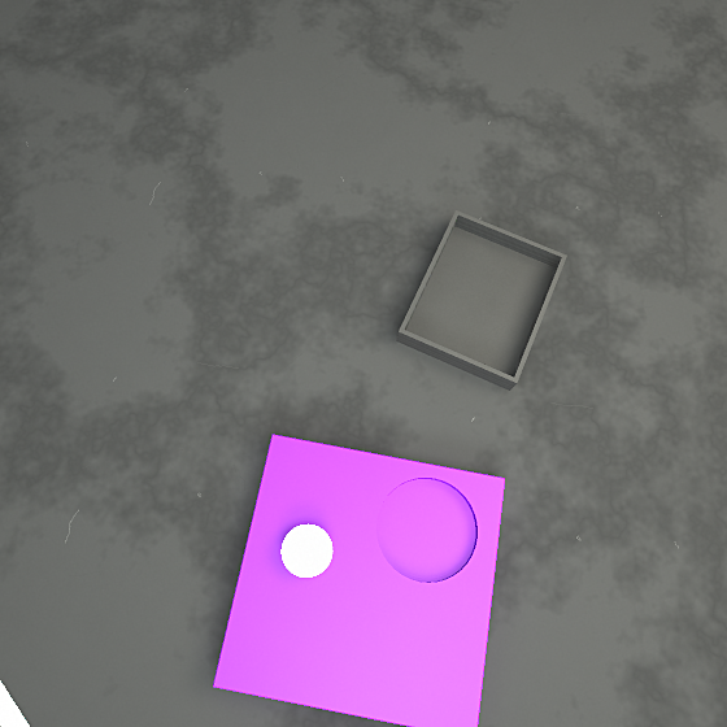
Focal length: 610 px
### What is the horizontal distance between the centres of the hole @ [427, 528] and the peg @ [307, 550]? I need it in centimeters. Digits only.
6

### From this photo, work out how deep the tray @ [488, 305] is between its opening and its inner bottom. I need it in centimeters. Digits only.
1

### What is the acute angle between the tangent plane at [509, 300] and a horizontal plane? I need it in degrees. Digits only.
0

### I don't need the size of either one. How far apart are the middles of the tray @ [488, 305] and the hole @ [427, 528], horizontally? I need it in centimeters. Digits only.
12

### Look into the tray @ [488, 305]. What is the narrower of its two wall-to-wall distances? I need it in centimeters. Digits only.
6

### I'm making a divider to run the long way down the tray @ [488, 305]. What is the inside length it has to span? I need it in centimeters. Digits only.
7

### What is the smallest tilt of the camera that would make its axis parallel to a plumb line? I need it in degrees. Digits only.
18

